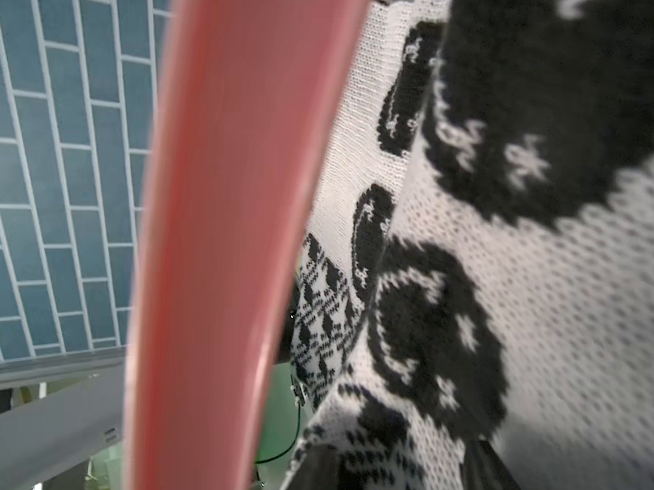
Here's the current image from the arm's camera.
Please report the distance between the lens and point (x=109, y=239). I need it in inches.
I'd estimate 27.3 inches.

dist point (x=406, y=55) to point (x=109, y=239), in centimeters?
~65.2 centimeters

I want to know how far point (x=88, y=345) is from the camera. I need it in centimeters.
Its depth is about 77.4 centimeters.

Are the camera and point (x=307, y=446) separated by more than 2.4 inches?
yes

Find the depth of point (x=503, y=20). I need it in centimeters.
About 6.6 centimeters.

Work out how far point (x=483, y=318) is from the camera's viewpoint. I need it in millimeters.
Estimated at 85 millimeters.

